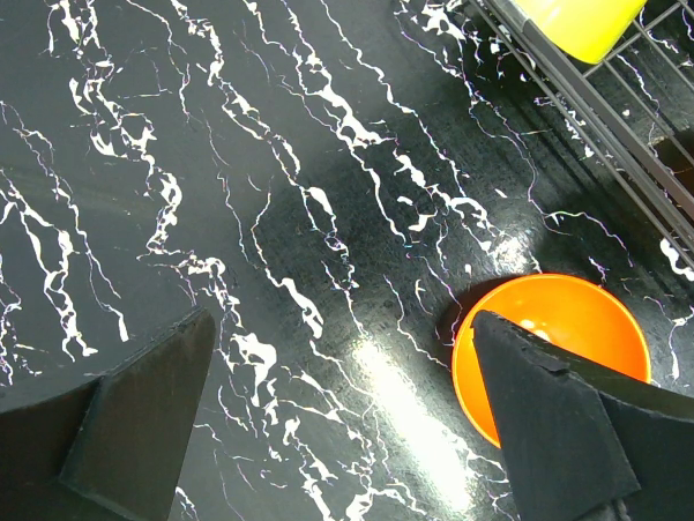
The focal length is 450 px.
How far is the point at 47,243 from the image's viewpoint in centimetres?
38.5

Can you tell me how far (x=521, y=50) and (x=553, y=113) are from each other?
0.053 meters

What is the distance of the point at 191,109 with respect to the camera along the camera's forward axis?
14.43 inches

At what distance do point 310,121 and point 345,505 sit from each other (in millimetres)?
296

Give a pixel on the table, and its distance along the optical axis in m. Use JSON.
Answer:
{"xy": [343, 373], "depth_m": 0.342}

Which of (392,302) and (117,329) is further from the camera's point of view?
(117,329)

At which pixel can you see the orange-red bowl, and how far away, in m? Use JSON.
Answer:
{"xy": [557, 332], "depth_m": 0.304}

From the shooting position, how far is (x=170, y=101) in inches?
14.55

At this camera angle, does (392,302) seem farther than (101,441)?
Yes

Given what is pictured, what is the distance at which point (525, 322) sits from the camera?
1.004 feet

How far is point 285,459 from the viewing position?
34.8cm

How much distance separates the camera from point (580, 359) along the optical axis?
100mm

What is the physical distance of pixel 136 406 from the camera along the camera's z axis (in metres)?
0.094

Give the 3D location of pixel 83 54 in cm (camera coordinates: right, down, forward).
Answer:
(-22.6, -17.6, 38.4)

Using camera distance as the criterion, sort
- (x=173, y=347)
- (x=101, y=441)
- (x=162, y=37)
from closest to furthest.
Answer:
(x=101, y=441)
(x=173, y=347)
(x=162, y=37)

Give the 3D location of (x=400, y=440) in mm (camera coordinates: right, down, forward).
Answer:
(40, 134, 334)

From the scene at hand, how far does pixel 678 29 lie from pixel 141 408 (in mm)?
397

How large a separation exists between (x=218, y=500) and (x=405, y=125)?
328 millimetres

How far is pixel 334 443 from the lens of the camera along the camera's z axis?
0.342 m
